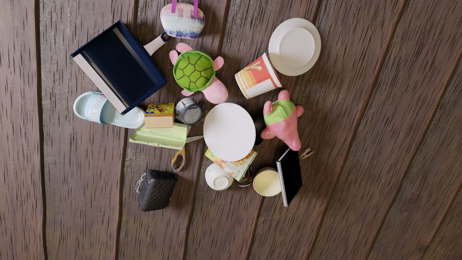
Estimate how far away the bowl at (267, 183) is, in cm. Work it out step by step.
Edge pixels: (267, 166), (267, 196)
Real size ≈ 11.6 cm
Apparent size = 196 − 166 = 30 px
Focal length ≈ 330 px
Depth = focal length × real size / apparent size = 330 × 11.6 / 30 = 127.6 cm
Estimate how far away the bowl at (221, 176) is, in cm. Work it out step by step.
Edge pixels: (206, 168), (229, 187)
Real size ≈ 11.3 cm
Apparent size = √((229 − 206)² + (187 − 168)²) = 30 px
Depth = focal length × real size / apparent size = 330 × 11.3 / 30 = 124.3 cm
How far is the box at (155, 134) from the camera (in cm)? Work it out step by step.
Edge pixels: (135, 130), (186, 138)
Real size ≈ 18.0 cm
Apparent size = √((186 − 135)² + (138 − 130)²) = 52 px
Depth = focal length × real size / apparent size = 330 × 18.0 / 52 = 114.2 cm
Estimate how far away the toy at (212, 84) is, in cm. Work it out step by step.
Edge pixels: (185, 43), (185, 96)
Real size ≈ 17.3 cm
Apparent size = 96 − 43 = 53 px
Depth = focal length × real size / apparent size = 330 × 17.3 / 53 = 107.7 cm
